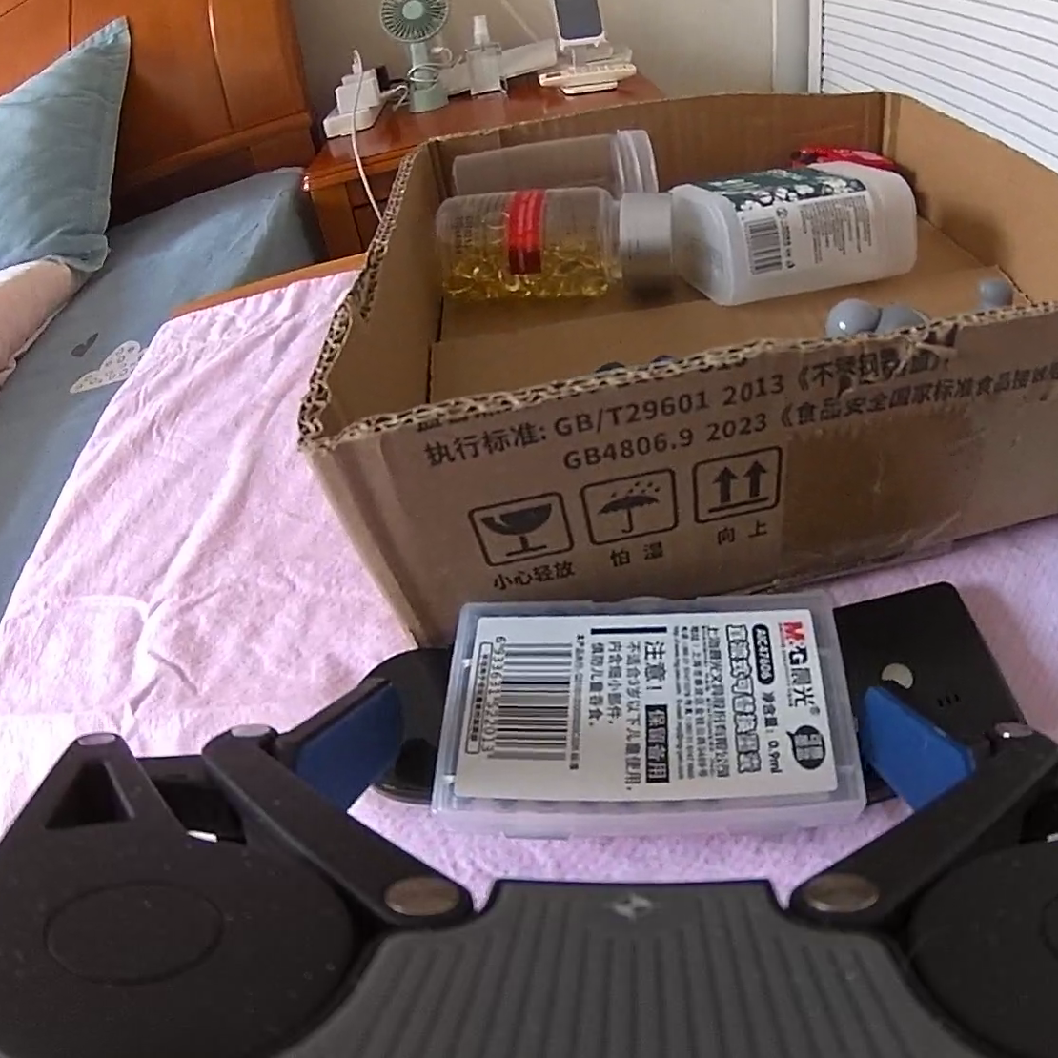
> The small fan is the goal: which vertical direction on screen gets the barcode label there?
up
> Toward the cardboard box near (831, 470), how far does the small fan near (417, 46) need to go in each camera direction: left/right, up/down, forward/back? Report lengths in centimetres.
right: 35.8 cm, down: 67.6 cm, back: 67.5 cm
> Which way along the image's horizontal axis does the small fan need to go to meet the barcode label? Reply with left or right.
right
> Regarding the picture, is the barcode label down or up from the white bottle?
down
> To reach the cardboard box near (831, 470), which is stationary, would the white bottle move closer to the camera or farther from the camera?
closer
